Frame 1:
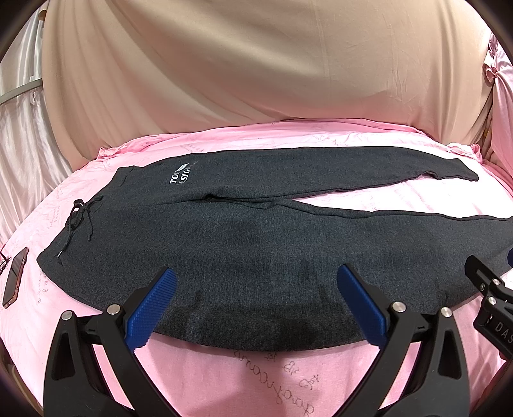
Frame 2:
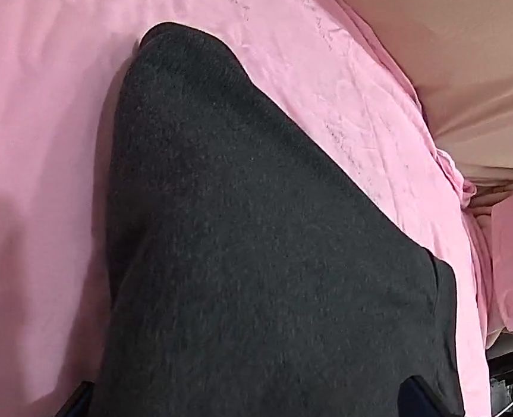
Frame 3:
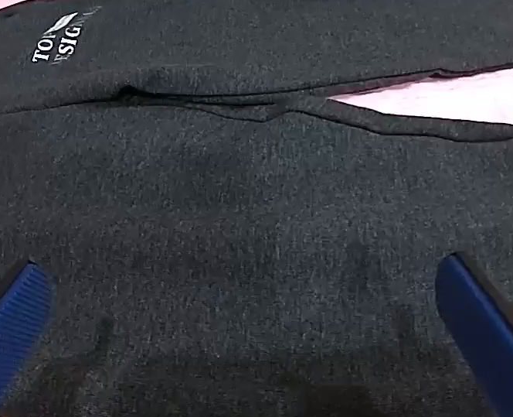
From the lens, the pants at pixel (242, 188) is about 188 mm away.
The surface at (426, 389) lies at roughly 132 mm from the camera.
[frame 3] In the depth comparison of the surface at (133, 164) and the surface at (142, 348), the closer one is the surface at (142, 348).
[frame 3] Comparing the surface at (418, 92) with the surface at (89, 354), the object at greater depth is the surface at (418, 92).
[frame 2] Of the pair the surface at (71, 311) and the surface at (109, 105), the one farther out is the surface at (109, 105).
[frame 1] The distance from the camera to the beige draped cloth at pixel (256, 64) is 343 mm.
